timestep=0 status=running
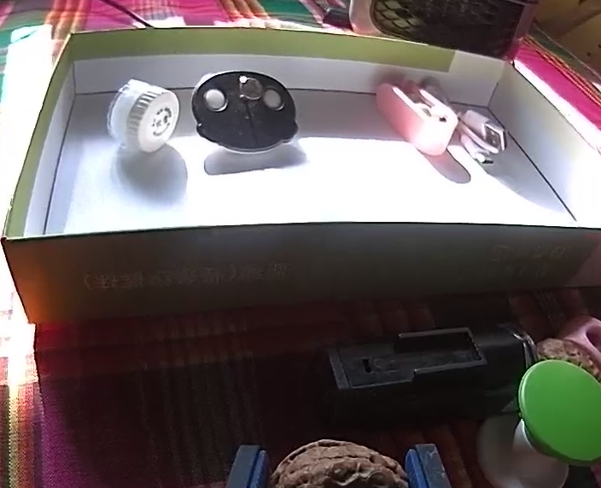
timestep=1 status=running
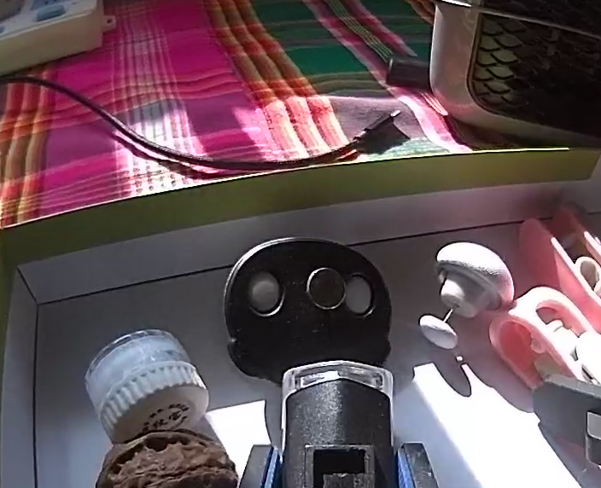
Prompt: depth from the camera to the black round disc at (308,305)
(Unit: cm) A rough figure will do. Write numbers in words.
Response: Thirteen centimetres.

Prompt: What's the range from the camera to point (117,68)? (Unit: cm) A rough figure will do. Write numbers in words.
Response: Twenty-seven centimetres.

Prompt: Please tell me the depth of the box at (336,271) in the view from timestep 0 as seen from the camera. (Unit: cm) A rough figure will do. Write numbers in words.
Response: Sixteen centimetres.

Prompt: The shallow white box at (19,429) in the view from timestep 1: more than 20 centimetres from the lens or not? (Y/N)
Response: N.

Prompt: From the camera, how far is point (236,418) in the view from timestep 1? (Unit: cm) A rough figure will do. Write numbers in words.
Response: Thirteen centimetres.

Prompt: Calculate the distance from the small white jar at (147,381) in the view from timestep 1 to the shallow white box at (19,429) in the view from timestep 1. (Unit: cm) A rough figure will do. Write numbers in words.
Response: Four centimetres.

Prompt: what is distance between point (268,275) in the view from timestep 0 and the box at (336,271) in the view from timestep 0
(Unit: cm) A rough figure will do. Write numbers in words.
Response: Two centimetres.

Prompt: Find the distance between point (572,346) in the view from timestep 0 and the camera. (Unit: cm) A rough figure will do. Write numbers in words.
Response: Fifteen centimetres.

